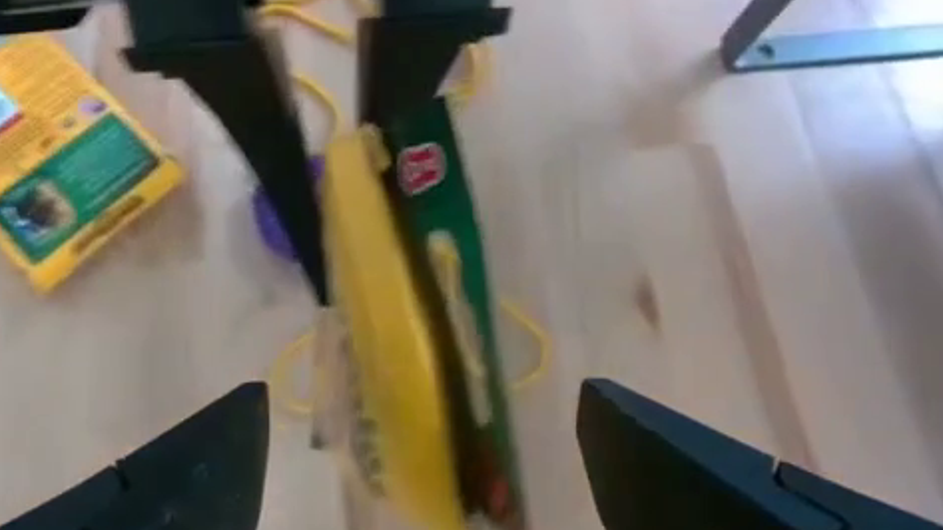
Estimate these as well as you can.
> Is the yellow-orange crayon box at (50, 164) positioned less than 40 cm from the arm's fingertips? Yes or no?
Yes
